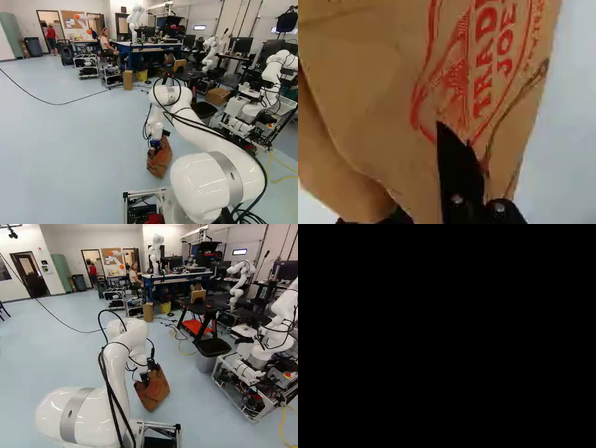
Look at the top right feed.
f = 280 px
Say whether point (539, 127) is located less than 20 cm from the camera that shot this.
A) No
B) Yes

A

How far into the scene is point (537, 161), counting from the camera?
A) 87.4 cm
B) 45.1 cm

B

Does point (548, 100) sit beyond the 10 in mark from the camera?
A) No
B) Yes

B

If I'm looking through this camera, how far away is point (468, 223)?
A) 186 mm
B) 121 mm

B

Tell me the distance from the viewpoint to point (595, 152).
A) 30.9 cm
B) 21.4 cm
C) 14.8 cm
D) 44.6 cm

D

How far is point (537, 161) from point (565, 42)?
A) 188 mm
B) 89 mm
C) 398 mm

A

